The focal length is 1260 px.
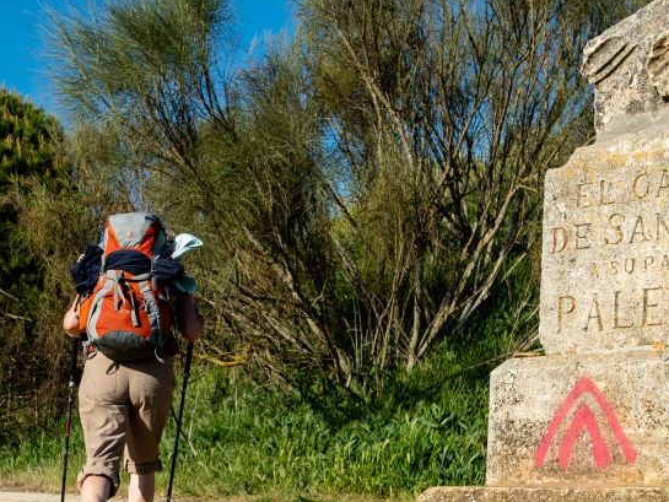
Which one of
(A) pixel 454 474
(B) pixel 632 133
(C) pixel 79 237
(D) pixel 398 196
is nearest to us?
(B) pixel 632 133

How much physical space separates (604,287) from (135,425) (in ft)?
7.02

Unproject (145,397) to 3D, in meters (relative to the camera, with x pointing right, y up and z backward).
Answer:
(-0.84, -0.65, -5.55)

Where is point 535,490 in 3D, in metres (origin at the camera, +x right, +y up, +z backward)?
(0.78, -0.93, -4.92)

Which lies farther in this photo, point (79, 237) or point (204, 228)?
point (79, 237)

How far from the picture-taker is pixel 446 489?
5.18 meters

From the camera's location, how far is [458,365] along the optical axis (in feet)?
35.9

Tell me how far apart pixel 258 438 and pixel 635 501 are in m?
6.00

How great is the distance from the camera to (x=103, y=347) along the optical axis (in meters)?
5.47

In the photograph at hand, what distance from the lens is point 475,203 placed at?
12287 mm

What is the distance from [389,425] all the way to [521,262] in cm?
295

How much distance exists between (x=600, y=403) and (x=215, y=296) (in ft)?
21.2

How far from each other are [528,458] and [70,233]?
27.2 feet

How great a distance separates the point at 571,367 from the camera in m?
5.18

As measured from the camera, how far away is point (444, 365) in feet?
36.0

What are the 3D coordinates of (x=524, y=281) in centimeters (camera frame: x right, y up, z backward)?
(180, -29, -1200)

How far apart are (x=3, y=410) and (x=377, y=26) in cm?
571

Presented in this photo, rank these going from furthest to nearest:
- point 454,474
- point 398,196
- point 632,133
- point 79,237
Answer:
point 79,237 → point 398,196 → point 454,474 → point 632,133

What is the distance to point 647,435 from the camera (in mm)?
4931

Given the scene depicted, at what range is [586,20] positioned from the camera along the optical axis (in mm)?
11080

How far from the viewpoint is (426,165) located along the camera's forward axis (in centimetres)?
1125

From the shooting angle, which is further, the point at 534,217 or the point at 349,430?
the point at 534,217

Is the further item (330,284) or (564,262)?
(330,284)
